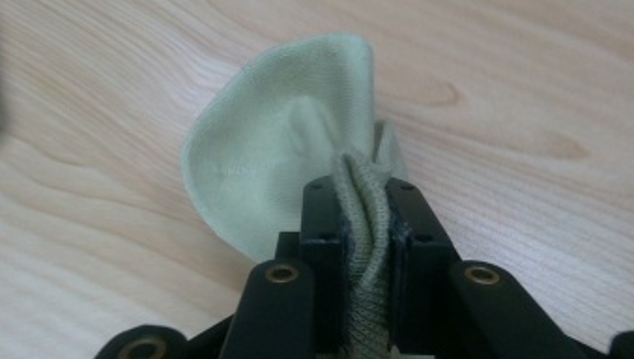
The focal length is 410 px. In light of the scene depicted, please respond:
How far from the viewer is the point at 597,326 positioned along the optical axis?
129mm

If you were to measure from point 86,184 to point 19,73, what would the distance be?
5.8cm

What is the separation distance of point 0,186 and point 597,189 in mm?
213

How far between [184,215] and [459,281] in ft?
0.33

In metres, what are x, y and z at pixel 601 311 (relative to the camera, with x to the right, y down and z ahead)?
(0.093, 0.043, 0.130)

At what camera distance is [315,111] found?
103 millimetres

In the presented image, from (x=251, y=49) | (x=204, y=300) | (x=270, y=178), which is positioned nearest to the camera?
(x=270, y=178)

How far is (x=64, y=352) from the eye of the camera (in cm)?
12.2

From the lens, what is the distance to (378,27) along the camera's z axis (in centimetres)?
17.1

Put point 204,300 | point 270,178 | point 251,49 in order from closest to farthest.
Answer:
point 270,178 → point 204,300 → point 251,49

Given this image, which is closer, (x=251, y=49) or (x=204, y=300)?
(x=204, y=300)

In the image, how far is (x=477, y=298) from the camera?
0.201 feet

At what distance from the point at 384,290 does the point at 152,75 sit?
0.421ft

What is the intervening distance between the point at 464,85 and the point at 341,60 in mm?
81

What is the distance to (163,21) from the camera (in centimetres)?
17.0

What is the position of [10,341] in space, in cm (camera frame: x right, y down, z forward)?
(-9.5, 5.0, 12.3)

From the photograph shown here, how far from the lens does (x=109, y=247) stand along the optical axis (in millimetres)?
135

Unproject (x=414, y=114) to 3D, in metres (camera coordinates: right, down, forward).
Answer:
(0.037, -0.025, 0.156)

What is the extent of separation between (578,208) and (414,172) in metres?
0.06

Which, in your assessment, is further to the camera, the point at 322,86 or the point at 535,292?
the point at 535,292

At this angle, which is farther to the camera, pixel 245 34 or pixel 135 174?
pixel 245 34

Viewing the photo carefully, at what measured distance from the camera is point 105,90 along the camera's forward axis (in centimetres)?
15.7

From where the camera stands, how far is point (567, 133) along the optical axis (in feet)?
0.51
